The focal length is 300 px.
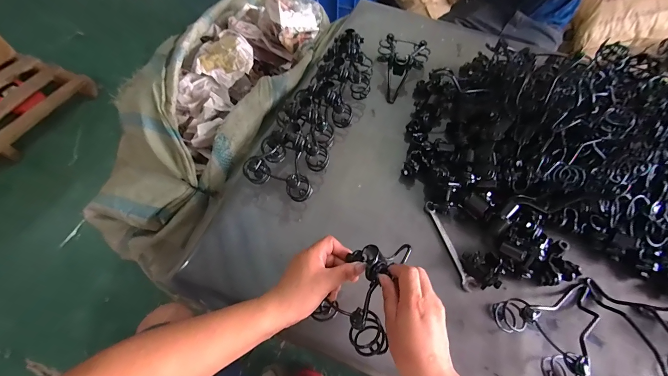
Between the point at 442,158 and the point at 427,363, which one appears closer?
the point at 427,363

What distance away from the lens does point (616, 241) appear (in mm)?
526

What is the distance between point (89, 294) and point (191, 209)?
0.902 meters

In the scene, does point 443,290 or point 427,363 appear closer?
point 427,363

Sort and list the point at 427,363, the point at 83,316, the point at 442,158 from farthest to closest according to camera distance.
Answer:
the point at 83,316 > the point at 442,158 > the point at 427,363

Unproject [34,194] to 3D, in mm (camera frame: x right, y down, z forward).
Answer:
(-1304, 28, 1324)

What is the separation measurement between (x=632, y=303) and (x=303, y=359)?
3.053 feet

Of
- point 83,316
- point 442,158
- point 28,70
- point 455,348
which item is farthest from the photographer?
point 28,70

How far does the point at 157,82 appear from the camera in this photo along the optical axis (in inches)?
26.26

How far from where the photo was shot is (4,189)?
4.291ft

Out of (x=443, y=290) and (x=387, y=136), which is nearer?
(x=443, y=290)

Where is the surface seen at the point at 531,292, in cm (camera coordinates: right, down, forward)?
(32.6, 17.2, 50.2)

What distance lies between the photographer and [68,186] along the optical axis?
1.360m

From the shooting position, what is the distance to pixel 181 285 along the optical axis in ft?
1.626

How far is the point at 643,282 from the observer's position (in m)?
0.511

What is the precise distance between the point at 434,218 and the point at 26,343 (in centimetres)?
146.1

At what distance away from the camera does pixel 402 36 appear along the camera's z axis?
840mm

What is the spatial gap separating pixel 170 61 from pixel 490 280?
2.542ft

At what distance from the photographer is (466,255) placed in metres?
0.518

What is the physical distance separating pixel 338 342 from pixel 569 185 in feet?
1.636

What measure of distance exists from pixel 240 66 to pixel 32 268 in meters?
1.220

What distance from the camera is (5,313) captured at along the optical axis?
1104mm

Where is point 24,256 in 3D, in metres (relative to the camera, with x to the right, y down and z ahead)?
(-1.229, 0.273, 1.208)
